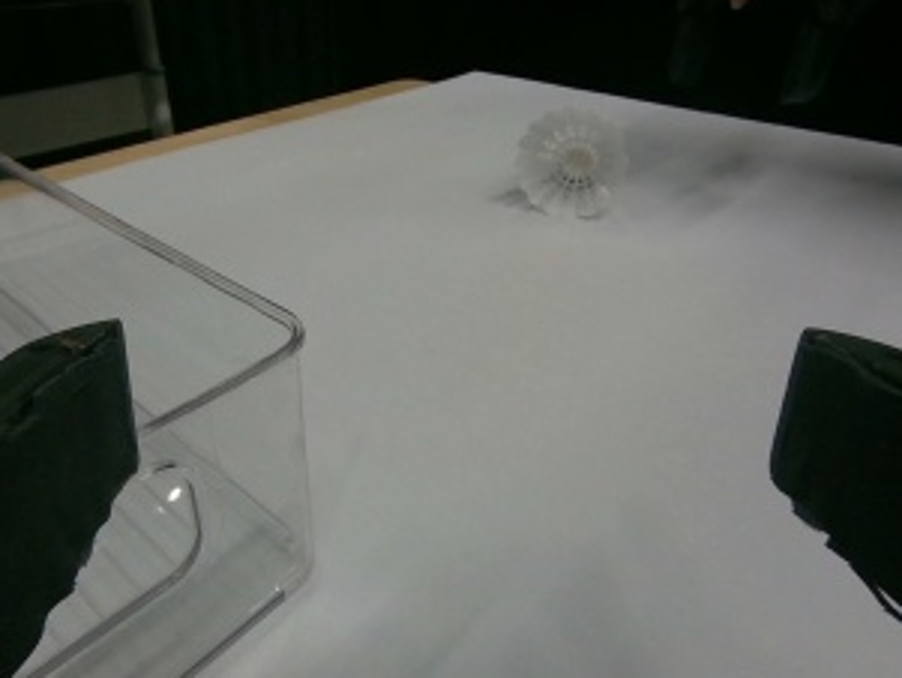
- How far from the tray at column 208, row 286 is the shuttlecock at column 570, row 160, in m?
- 0.295 m
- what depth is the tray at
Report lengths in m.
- 0.156 m
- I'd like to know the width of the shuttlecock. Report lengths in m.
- 0.064 m
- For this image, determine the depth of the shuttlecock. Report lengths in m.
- 0.392 m
